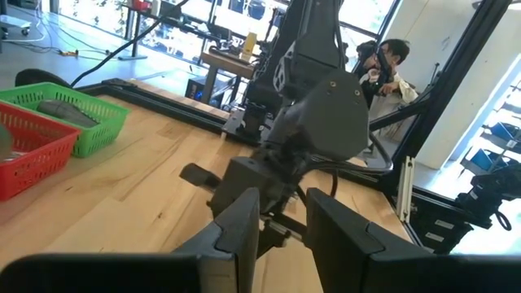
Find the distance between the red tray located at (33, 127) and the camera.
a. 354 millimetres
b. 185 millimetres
a. 354 millimetres
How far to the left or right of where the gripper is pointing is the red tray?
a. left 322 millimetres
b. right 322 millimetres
a. left 322 millimetres
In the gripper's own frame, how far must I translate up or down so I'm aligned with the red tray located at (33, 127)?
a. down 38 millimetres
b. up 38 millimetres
a. down 38 millimetres
